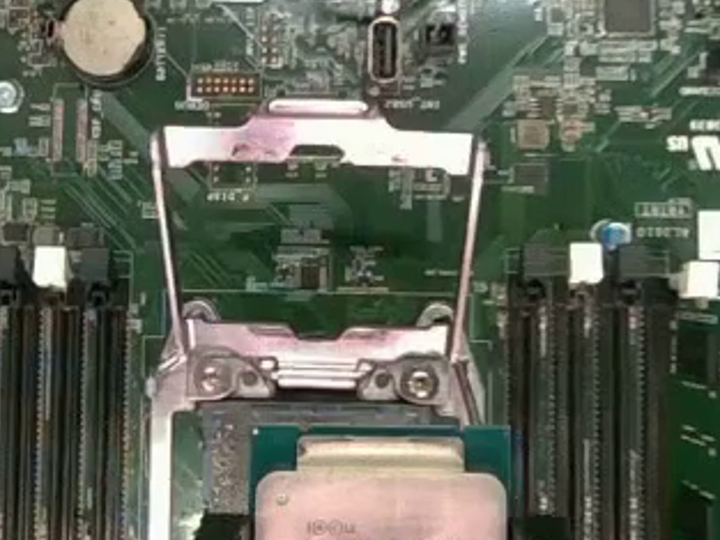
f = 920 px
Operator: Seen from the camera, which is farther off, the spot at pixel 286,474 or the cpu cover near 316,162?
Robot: The cpu cover near 316,162 is further away.
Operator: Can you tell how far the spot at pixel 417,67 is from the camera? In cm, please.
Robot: It's 21.2 cm away.
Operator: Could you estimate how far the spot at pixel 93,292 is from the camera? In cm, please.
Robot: Close to 20.4 cm.
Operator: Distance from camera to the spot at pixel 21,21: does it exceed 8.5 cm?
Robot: yes
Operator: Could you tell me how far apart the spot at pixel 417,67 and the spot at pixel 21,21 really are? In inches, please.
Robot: Roughly 3.7 in in a straight line.
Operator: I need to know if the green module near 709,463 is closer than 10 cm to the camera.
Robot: no
